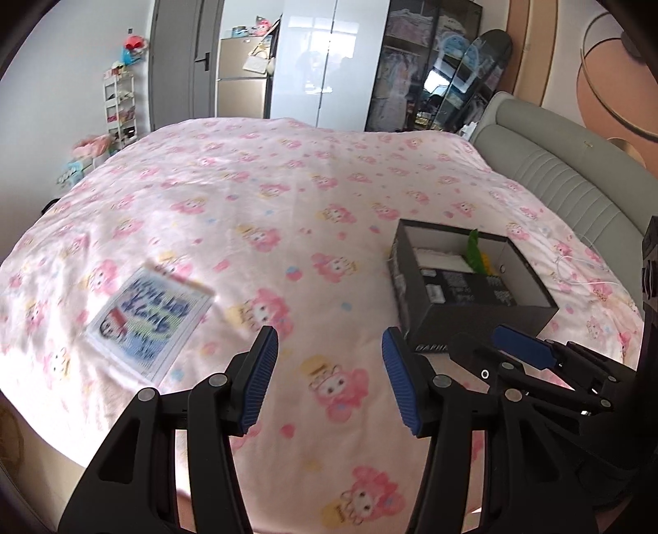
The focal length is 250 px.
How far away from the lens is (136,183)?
0.599m

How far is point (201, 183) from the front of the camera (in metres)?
0.646

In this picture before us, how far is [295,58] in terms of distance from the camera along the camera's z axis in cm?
143.7

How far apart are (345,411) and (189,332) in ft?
0.784

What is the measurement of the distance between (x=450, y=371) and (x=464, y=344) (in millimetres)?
269

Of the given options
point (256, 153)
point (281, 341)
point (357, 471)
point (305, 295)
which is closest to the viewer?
point (357, 471)

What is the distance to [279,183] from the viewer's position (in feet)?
2.257

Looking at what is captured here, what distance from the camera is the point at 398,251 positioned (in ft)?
1.545

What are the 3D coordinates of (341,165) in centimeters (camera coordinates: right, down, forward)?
(5.2, -37.3, 87.3)

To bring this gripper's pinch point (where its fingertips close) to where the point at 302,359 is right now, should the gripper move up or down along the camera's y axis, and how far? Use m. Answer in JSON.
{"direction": "down", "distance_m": 0.091}

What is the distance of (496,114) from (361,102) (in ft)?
3.480

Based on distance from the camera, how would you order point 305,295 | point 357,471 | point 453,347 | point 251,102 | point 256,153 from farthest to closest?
point 251,102 > point 256,153 > point 305,295 > point 357,471 > point 453,347

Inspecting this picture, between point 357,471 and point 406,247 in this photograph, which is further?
point 406,247

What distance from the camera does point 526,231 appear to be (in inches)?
23.94

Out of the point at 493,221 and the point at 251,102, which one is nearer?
the point at 493,221

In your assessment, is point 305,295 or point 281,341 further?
point 305,295

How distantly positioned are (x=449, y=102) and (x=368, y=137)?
1194 mm

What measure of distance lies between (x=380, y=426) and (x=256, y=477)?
163mm

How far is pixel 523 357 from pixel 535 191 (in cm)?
103.3

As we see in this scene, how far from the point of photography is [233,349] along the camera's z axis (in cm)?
31.5

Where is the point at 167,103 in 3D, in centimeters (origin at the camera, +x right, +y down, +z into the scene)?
(-175.8, -181.3, 192.5)

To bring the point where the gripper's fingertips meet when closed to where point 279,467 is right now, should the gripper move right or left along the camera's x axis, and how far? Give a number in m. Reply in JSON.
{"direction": "left", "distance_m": 0.053}

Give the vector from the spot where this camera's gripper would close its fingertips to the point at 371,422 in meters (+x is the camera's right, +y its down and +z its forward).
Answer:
(0.056, 0.160, 0.141)

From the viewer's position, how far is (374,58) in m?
1.422

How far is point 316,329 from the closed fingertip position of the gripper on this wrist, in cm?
24.6

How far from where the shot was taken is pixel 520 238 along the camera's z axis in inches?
23.31

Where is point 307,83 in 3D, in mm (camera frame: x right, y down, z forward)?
(-156, -1439, 1584)
